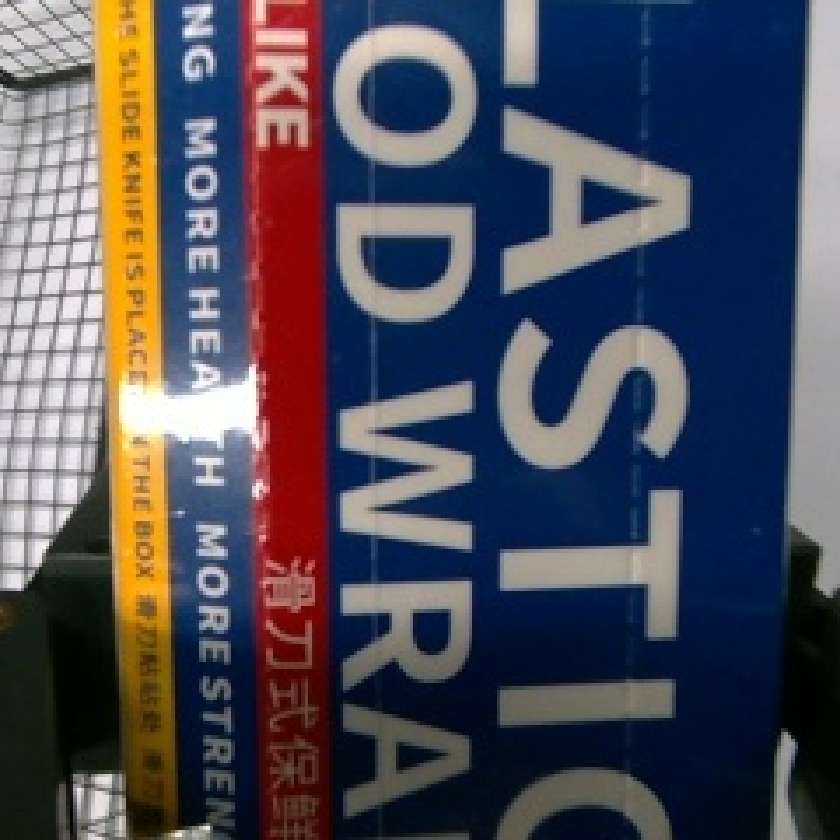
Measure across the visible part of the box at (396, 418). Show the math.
Actual size ≈ 5.9 cm
Opposite edges: (113, 418), (789, 418)
Size in the image = 789 - 113 = 676 px
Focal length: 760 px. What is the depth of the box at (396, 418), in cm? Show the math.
Depth = focal length · actual size / size in the image = 760 · 5.9 / 676 = 6.6 cm
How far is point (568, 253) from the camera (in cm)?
6.4
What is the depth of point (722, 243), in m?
0.064
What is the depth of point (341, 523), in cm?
6.6
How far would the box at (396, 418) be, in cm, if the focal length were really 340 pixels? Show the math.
Depth = focal length · actual size / size in the image = 340 · 5.9 / 676 = 3.0 cm
